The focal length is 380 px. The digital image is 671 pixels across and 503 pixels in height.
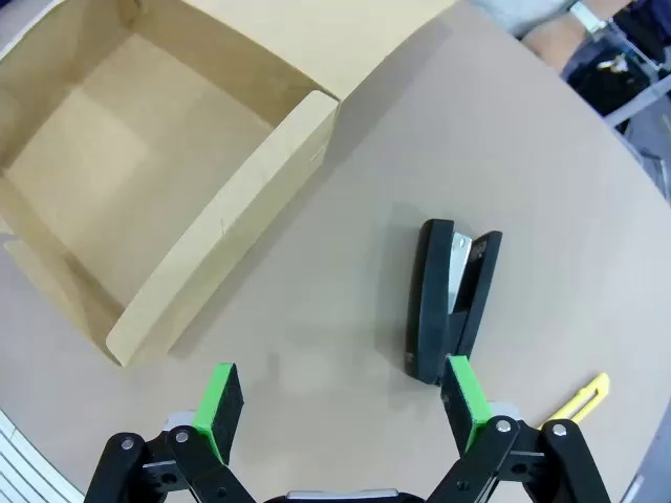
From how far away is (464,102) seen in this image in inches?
12.17

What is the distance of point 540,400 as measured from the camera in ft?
0.911

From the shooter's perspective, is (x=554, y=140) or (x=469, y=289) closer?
(x=469, y=289)

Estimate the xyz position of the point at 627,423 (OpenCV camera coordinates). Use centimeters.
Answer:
(30.7, 17.4, 29.0)

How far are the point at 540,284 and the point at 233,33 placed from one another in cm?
30.1

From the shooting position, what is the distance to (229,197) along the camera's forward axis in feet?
0.582

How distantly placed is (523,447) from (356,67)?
20.5cm

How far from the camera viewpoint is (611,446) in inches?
11.18

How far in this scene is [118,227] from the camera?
0.248m

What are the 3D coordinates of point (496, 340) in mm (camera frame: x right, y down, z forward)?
(127, 64, 280)

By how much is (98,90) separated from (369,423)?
35.0 cm

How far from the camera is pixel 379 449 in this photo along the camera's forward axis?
254mm

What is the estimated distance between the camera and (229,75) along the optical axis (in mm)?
250

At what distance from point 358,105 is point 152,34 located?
190 millimetres

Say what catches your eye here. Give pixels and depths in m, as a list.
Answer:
- slim yellow stick (582,398): 0.278 m
- small black stapler (451,299): 0.255 m

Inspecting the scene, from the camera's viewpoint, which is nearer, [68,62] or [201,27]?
[201,27]

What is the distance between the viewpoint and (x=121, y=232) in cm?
24.8

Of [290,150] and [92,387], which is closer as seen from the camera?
[290,150]
